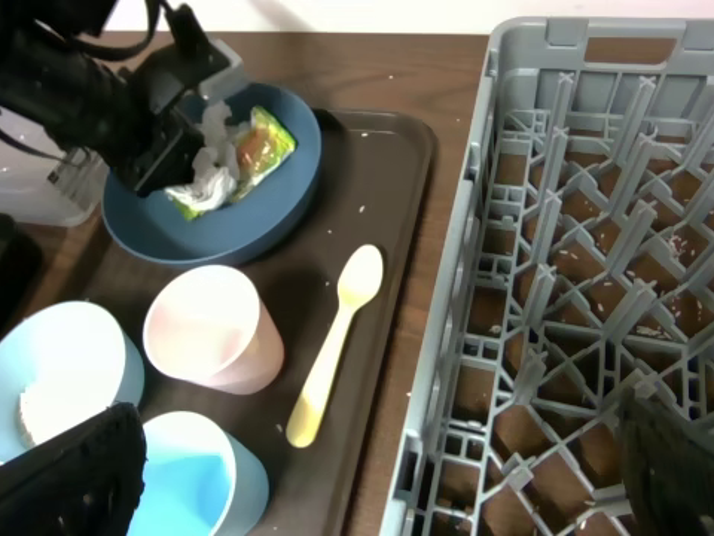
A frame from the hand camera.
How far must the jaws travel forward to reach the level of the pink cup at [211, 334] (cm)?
21.9 cm.
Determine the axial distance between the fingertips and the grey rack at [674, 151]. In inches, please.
12.5 in.
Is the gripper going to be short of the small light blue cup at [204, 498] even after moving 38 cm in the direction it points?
No.
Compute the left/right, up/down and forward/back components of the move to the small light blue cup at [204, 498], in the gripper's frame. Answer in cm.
11.4 cm left, 20.9 cm down and 16.0 cm forward.
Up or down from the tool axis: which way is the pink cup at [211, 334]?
Down.
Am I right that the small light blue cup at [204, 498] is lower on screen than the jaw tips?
Yes.
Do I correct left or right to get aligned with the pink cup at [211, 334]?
Left.
